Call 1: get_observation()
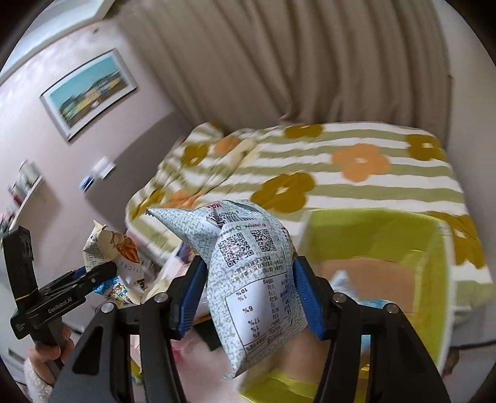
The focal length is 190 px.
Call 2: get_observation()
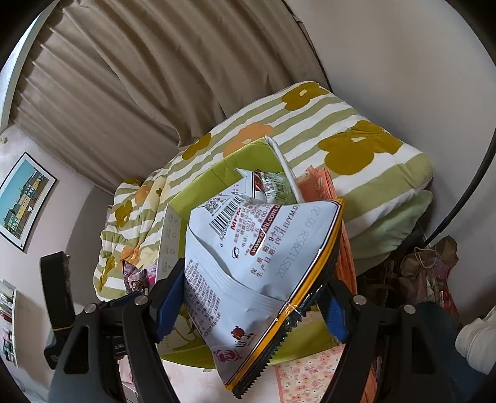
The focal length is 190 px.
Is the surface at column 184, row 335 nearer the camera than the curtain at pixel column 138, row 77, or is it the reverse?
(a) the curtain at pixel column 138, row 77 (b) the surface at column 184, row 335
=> (b) the surface at column 184, row 335
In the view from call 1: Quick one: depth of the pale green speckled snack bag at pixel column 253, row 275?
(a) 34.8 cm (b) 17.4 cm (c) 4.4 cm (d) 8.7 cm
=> (d) 8.7 cm
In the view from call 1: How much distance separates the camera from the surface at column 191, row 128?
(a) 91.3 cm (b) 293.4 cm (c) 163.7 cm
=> (c) 163.7 cm
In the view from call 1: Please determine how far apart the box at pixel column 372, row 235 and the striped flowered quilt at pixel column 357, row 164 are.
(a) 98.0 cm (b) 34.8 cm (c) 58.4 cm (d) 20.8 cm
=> (c) 58.4 cm
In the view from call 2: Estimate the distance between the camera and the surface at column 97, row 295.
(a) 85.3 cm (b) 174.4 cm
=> (a) 85.3 cm
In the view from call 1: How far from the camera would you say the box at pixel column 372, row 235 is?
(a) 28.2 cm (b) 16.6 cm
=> (a) 28.2 cm
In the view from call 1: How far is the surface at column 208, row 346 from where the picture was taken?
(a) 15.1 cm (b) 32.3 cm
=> (b) 32.3 cm
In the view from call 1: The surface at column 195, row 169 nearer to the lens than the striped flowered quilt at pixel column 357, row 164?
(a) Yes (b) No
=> (b) No
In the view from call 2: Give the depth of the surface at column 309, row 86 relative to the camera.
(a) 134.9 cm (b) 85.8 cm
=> (b) 85.8 cm
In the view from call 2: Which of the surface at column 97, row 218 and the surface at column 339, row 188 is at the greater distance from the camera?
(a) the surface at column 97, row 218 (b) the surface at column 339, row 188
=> (a) the surface at column 97, row 218
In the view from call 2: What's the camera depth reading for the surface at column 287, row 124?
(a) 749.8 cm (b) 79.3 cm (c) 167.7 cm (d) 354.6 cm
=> (b) 79.3 cm
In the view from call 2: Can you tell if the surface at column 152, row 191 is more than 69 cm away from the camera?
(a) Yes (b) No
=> (a) Yes
